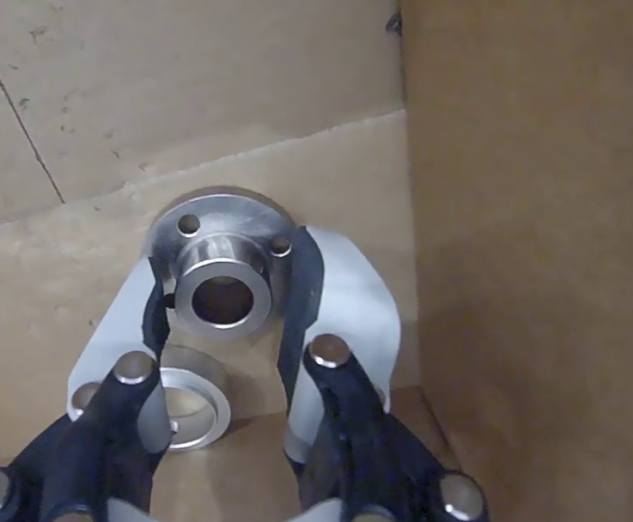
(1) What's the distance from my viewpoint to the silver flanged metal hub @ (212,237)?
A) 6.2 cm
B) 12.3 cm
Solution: B) 12.3 cm
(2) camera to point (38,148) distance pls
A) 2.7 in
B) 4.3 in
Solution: B) 4.3 in
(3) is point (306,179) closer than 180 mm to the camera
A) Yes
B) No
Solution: A) Yes
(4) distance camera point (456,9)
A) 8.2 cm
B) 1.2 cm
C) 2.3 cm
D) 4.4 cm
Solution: A) 8.2 cm
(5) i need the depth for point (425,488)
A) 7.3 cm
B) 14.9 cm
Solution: A) 7.3 cm
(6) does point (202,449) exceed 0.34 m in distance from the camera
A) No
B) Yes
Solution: A) No
